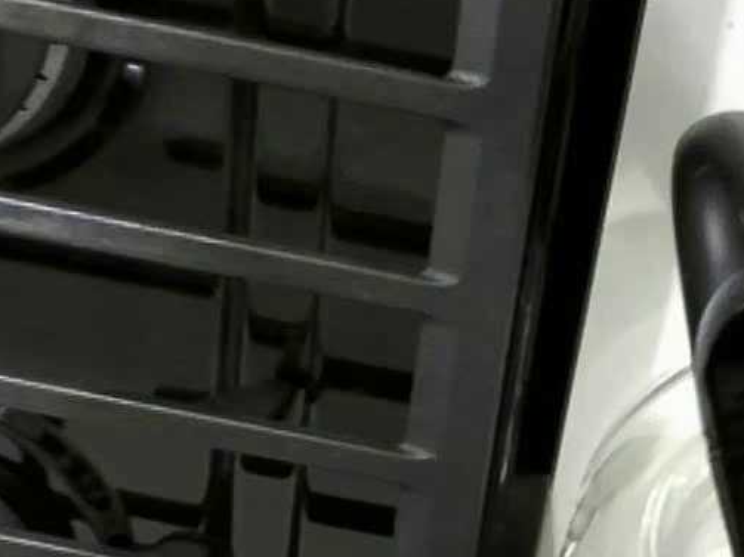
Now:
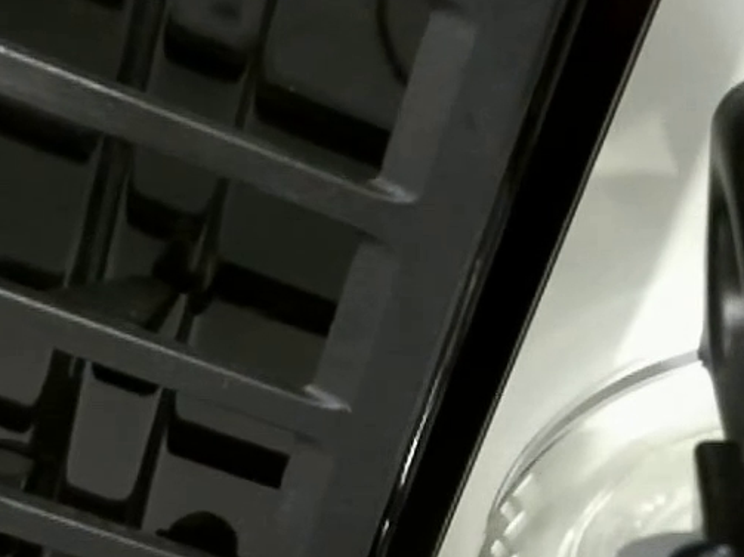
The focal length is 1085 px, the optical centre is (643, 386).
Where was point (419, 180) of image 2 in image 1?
[458, 265]
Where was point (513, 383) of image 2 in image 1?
[574, 417]
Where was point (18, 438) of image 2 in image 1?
[194, 530]
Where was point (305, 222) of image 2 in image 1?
[385, 313]
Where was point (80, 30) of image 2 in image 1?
[193, 195]
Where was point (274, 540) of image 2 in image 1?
out of view
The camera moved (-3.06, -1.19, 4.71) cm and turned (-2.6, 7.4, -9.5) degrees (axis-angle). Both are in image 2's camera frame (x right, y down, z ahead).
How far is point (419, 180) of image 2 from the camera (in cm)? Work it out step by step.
Match in image 1: (458, 265)
Lens distortion: small
Corrected for the turn = (458, 265) rotated by (2.6, -7.4, 9.5) degrees = (336, 169)
Parallax in x = 336 - 419 = -83 px
Pixels from centre = 336 - 643 = -307 px
Depth = (focal length * move right - pixels from centre * move ahead) / parallax = (1085 * (-3.06) - (-307) * 4.71) / (-83) = (-3320.1 - (-1445.97)) / (-83) = -1874.13 / (-83) = 22.6 cm
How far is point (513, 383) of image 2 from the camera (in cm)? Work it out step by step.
Match in image 1: (574, 417)
Lens distortion: small
Corrected for the turn = (574, 417) rotated by (2.6, -7.4, 9.5) degrees = (432, 344)
Parallax in x = 432 - 513 = -81 px
Pixels from centre = 432 - 643 = -211 px
Depth = (focal length * move right - pixels from centre * move ahead) / parallax = (1085 * (-3.06) - (-211) * 4.71) / (-81) = (-3320.1 - (-993.81)) / (-81) = -2326.29 / (-81) = 28.7 cm
